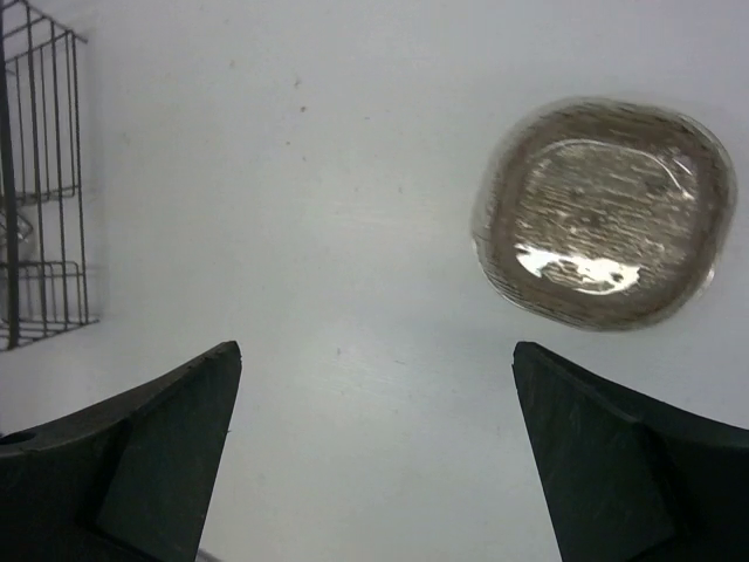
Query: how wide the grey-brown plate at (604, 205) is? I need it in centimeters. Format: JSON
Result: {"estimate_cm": 15.7}
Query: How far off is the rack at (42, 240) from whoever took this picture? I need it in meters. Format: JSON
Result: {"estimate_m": 0.637}
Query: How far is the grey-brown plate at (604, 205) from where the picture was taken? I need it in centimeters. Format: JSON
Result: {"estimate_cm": 31.1}
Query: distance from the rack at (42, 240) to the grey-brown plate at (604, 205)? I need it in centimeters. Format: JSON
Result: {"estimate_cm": 70.5}
